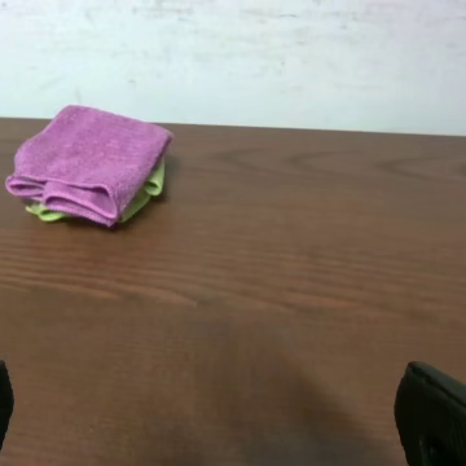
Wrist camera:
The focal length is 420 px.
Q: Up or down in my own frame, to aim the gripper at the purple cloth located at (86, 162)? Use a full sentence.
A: In the gripper's frame, the vertical direction toward the purple cloth located at (86, 162) is down.
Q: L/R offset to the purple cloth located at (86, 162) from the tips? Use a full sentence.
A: With respect to the gripper tips, the lateral displacement of the purple cloth located at (86, 162) is 10.8 centimeters to the left.
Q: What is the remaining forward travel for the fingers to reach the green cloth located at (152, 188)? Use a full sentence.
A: Depth-wise, along the approach, the green cloth located at (152, 188) lies in front of the fingers by 32.4 centimeters.
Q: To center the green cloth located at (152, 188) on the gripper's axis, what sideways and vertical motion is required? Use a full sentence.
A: The in-plane displacement from the gripper axis to the green cloth located at (152, 188) amounts to 4.8 centimeters to the left and 7.1 centimeters down.
